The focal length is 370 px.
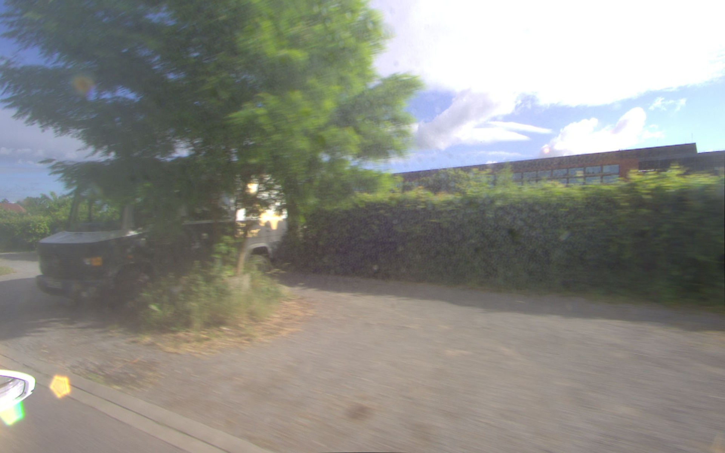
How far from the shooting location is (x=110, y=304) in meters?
6.57

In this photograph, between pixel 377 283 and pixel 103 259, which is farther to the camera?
pixel 377 283

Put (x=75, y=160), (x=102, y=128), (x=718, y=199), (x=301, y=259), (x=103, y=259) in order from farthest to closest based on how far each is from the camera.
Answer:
(x=301, y=259)
(x=718, y=199)
(x=103, y=259)
(x=75, y=160)
(x=102, y=128)

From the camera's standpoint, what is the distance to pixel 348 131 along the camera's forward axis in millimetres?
4779

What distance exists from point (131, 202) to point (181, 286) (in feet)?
7.04

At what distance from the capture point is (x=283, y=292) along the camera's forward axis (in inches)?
263

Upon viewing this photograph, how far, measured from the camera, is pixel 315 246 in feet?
38.1

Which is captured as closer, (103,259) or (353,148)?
(353,148)

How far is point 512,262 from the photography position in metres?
8.29

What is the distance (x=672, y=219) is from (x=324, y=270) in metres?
8.00

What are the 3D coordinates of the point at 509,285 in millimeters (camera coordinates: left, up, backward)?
(-3143, -1070, -7952)

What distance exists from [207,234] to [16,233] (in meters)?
25.7

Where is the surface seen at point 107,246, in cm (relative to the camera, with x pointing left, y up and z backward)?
(433, -21, -628)

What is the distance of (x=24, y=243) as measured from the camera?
956 inches

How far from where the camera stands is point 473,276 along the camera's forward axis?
8.45 meters

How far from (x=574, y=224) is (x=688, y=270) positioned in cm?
202

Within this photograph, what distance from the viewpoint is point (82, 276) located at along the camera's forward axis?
6.13 metres

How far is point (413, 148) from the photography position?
5.64m

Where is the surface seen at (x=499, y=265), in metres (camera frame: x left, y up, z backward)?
(-3.16, -0.71, -8.60)

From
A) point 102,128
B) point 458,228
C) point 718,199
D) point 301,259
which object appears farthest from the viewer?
point 301,259

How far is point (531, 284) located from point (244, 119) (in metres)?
6.64

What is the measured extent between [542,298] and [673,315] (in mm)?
1870

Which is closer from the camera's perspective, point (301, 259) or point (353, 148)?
point (353, 148)
